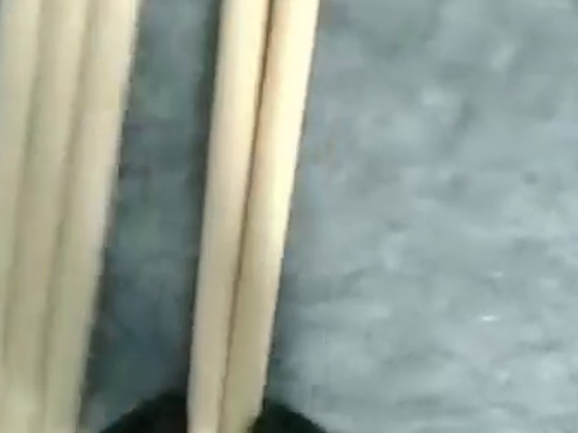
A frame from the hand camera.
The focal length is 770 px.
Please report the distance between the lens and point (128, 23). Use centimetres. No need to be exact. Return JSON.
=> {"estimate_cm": 10}
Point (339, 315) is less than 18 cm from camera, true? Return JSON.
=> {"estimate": true}
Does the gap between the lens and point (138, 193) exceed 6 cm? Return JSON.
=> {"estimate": true}
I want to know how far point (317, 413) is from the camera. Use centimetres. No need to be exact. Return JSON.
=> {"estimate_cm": 12}
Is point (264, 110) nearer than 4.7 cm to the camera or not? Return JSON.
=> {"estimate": false}
